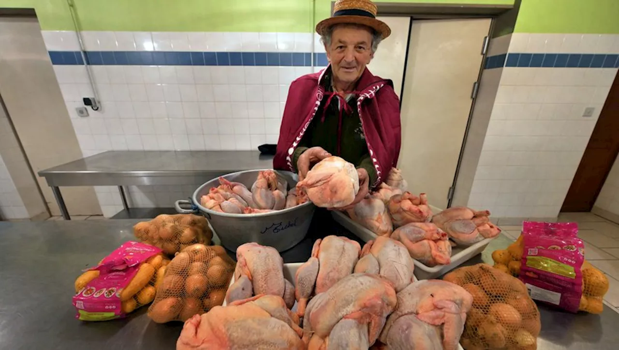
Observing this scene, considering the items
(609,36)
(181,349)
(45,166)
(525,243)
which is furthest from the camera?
(45,166)

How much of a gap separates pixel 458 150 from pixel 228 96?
2701mm

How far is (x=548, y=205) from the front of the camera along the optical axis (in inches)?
110

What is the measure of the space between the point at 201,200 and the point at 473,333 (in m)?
0.83

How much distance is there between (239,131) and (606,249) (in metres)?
4.13

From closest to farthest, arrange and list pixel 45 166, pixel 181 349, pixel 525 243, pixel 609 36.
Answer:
pixel 181 349 → pixel 525 243 → pixel 609 36 → pixel 45 166

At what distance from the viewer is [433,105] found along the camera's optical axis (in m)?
2.68

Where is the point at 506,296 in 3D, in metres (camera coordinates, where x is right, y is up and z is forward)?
(0.48, -0.29, 0.56)

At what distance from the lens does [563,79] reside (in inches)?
90.6

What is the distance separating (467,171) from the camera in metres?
2.76

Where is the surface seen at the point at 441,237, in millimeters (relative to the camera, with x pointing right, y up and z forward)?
(405, -192, 719)

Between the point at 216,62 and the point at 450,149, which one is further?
the point at 450,149

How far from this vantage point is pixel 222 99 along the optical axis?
8.03ft

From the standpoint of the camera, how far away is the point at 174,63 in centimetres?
231

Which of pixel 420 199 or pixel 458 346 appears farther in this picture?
pixel 420 199

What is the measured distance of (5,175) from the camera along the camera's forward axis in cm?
276

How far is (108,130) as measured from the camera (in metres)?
2.50

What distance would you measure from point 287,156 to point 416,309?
70cm

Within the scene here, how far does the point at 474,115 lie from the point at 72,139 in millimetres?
4648

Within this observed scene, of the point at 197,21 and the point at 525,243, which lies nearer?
the point at 525,243

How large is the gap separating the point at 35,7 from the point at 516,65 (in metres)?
4.46

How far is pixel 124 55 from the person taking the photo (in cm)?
226

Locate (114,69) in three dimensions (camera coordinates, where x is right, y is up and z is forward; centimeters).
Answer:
(-192, 104, 230)
